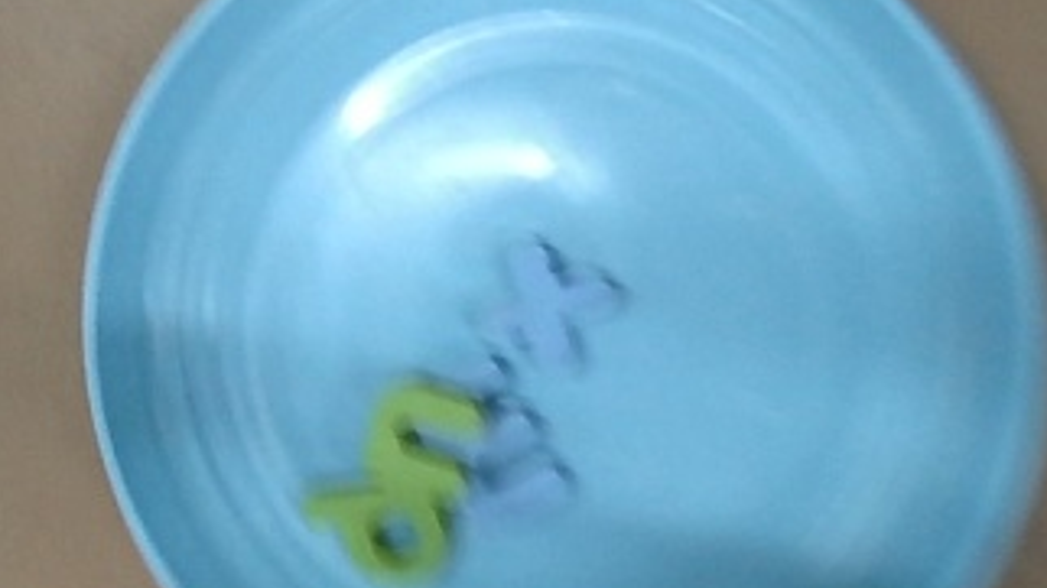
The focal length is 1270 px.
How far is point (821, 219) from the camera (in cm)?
26.7
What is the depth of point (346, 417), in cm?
28.9
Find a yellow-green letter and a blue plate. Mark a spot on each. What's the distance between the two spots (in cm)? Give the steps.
Yellow-green letter: at (401, 485), depth ~ 28.4 cm
Blue plate: at (785, 89), depth ~ 26.3 cm
Offset across the image ~ 11.9 cm
Depth offset = 28.4 - 26.3 = 2.1 cm
Distance = sqrt(offset across the image**2 + depth offset**2) = sqrt(11.9**2 + 2.1**2) = 12.1 cm
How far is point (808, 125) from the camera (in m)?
0.263
